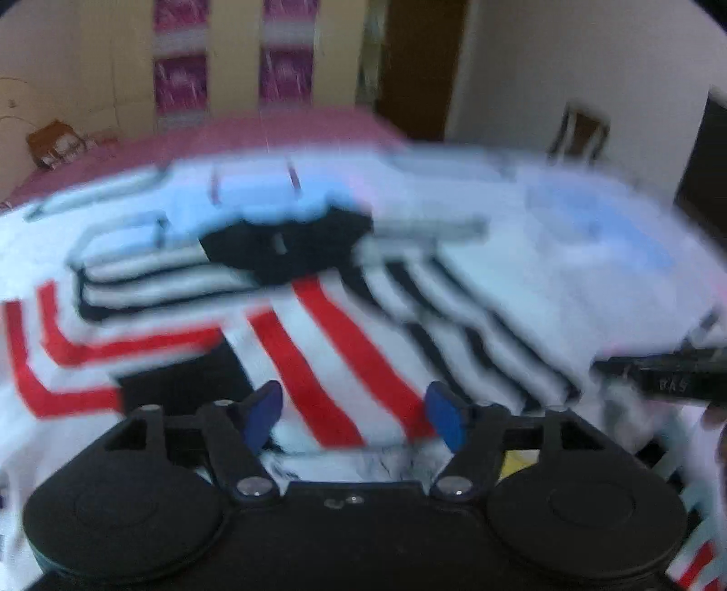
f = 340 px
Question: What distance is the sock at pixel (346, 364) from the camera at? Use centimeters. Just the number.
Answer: 19.8

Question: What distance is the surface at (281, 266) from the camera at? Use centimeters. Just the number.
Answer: 25.6

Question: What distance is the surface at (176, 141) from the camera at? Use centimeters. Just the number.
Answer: 127.3

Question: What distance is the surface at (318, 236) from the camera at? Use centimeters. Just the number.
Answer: 28.9

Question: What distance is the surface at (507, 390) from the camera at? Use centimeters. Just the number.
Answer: 19.3

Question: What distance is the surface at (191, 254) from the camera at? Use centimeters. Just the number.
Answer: 26.1

